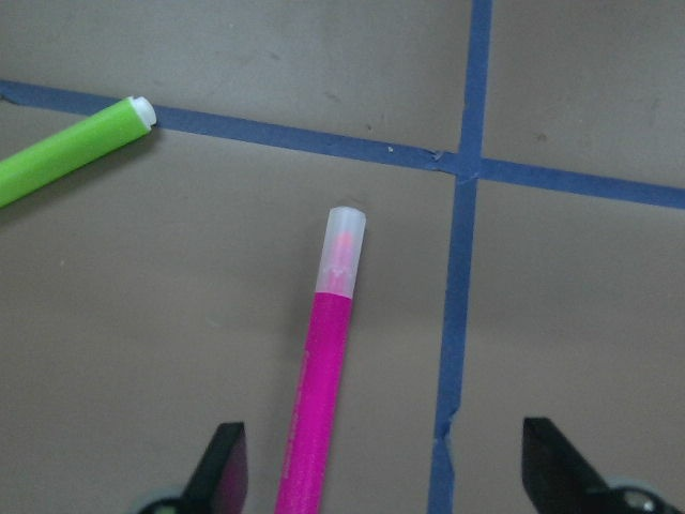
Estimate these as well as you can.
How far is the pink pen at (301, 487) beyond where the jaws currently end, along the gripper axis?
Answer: Something like 1.9 cm.
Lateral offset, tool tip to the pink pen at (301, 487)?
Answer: About 2.8 cm to the left, I think.
